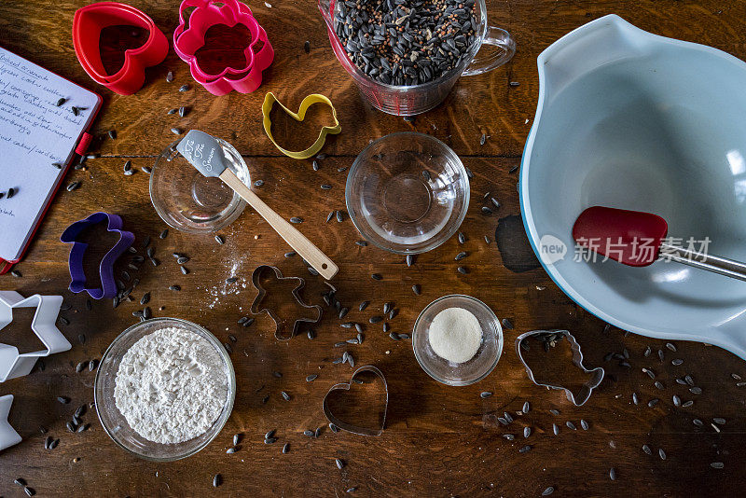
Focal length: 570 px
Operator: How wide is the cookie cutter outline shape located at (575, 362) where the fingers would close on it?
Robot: about 5.1 cm
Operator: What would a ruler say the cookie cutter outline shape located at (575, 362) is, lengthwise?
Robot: about 8.9 cm
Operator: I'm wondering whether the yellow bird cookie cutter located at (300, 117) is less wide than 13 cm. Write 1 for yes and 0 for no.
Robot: 1
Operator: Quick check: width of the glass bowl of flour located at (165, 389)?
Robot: about 13.8 cm
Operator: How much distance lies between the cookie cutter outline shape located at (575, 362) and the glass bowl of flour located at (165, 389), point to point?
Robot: about 40.1 cm
